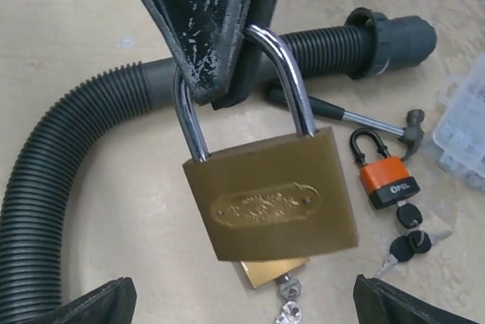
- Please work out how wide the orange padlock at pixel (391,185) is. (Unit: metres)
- 0.039 metres
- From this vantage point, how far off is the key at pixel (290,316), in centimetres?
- 34.7 centimetres
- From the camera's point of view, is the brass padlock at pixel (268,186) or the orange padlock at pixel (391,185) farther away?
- the orange padlock
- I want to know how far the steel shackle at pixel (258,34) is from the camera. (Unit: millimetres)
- 144 millimetres
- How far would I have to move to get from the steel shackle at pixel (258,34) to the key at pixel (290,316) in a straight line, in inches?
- 10.3 inches
